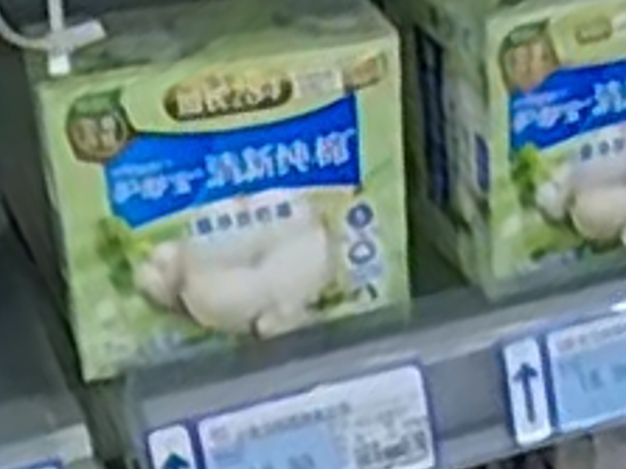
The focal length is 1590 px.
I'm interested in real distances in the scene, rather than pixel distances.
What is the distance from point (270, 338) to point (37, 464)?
0.316ft

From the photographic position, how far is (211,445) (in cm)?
50.3

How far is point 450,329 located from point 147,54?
144mm

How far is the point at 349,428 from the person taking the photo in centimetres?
51.6

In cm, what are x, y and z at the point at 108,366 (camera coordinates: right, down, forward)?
(-6.8, 4.4, 52.9)

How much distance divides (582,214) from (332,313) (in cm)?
9.6

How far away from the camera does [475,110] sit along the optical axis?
53.9cm

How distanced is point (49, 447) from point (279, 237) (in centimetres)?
10.2

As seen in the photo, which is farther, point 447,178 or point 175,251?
point 447,178

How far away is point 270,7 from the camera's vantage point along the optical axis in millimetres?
536

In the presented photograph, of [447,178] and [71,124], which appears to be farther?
[447,178]

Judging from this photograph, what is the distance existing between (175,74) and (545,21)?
4.82 inches

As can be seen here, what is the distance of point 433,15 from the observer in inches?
21.85

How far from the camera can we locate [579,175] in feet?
1.812

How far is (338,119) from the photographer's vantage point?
20.24 inches

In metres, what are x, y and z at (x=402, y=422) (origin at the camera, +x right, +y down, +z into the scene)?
(0.030, 0.062, 0.523)

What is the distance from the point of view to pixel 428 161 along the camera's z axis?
586 mm

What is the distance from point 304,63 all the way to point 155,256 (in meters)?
0.079

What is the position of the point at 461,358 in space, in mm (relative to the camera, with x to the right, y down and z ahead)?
(50, 41, 528)

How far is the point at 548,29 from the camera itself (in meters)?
0.522
